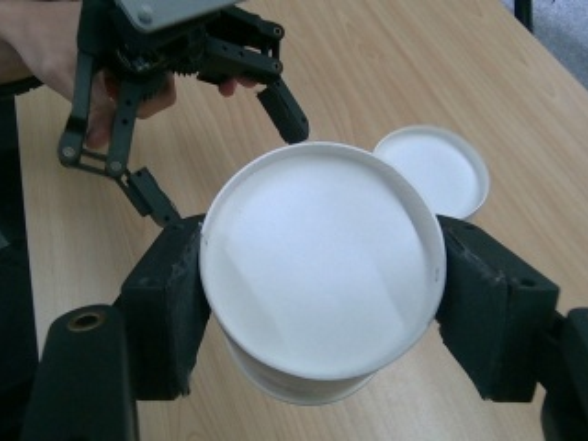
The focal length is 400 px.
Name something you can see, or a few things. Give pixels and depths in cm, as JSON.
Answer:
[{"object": "single white paper cup", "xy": [322, 267], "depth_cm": 8.4}]

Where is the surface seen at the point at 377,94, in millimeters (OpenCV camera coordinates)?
(92, -139, 442)

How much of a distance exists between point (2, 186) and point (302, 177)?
513 millimetres

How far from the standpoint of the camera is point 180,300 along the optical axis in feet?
0.239

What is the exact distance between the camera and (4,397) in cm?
32.3

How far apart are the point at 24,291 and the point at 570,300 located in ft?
1.607

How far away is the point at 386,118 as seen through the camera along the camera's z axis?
1.398ft

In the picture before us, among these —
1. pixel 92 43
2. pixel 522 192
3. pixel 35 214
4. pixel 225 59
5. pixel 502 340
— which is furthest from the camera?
pixel 522 192

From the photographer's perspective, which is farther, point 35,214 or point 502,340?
point 35,214

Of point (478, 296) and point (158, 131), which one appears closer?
point (478, 296)

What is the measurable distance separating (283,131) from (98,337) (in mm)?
222

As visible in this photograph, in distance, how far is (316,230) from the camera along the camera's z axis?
0.088m

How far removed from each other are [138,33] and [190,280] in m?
0.164

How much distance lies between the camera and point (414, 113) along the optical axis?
0.431 m

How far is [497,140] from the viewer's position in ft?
1.369

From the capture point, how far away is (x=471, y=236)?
8.8 cm

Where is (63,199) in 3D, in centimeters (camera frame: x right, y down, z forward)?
(-21.9, -2.0, 37.1)

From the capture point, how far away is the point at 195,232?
0.087 metres
